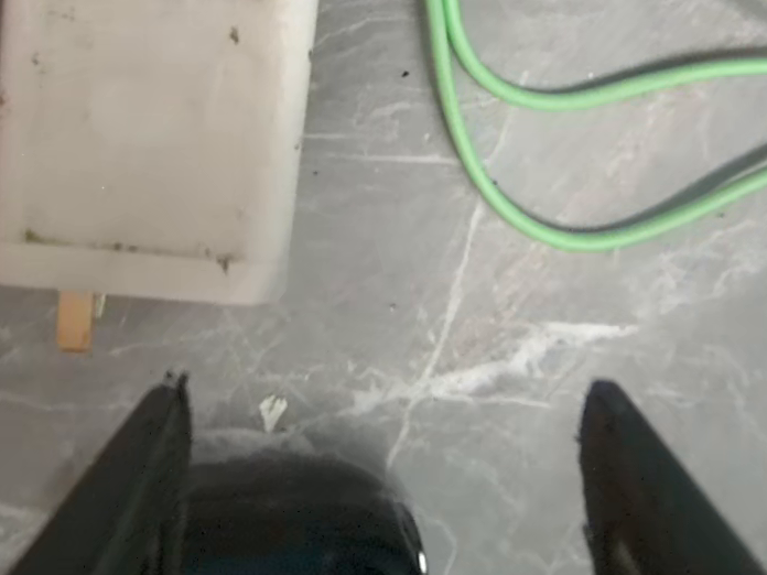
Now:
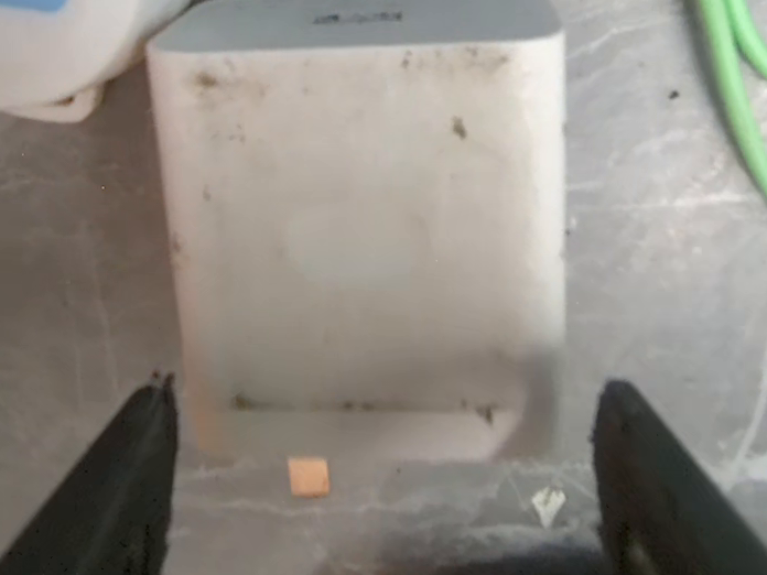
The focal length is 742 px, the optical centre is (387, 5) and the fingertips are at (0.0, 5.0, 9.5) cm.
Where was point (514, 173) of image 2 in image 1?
[268, 74]
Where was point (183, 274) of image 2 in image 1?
[2, 124]
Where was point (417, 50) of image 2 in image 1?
out of view
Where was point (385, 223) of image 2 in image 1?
[170, 100]
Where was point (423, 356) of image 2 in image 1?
[182, 210]
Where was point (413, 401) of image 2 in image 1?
[169, 247]
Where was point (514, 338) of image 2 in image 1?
[252, 204]
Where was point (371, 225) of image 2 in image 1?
[159, 100]
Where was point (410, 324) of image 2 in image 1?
[176, 183]
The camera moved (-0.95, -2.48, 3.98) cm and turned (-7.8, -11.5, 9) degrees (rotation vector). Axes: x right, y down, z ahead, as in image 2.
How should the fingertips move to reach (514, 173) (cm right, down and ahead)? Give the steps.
In image 1: (268, 74)
Lens distortion: small
With the camera's turn undone = (268, 74) rotated by (7.8, 11.5, -9) degrees = (422, -21)
Disparity in y = -21 - 173 = -194 px
Pixels from centre = -21 - 5 = -26 px
Depth = (focal length * move down - pixels from centre * move ahead) / disparity = (742 * (-2.48) - (-26) * 3.98) / (-194) = (-1840.16 - (-103.48)) / (-194) = -1736.68 / (-194) = 9.0 cm
Right of the camera = (x - centre x) * depth / focal length = (514 - 387) * 9.0 / 742 = 1.5 cm
Down from the camera = (y - centre y) * depth / focal length = (173 - 5) * 9.0 / 742 = 2.0 cm
Offset = (right, down, depth) - fingertips = (1.5, 2.0, 9.0) - (0.0, 5.0, 9.5) = (1.5, -3.0, -0.5) cm
Between the fingers? no
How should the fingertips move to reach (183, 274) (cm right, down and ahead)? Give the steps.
In image 1: (2, 124)
Lens distortion: small
With the camera's turn undone = (2, 124) rotated by (7.8, 11.5, -9) degrees = (193, 59)
Disparity in y = 59 - 274 = -215 px
Pixels from centre = 59 - 5 = 54 px
Depth = (focal length * move down - pixels from centre * move ahead) / disparity = (742 * (-2.48) - 54 * 3.98) / (-215) = (-1840.16 - 214.92) / (-215) = -2055.08 / (-215) = 9.6 cm
Right of the camera ~ -2.6 cm
Down from the camera ~ 3.3 cm
Offset = (right, down, depth) - fingertips = (-2.6, 3.3, 9.6) - (0.0, 5.0, 9.5) = (-2.6, -1.7, 0.1) cm
Between the fingers? maybe
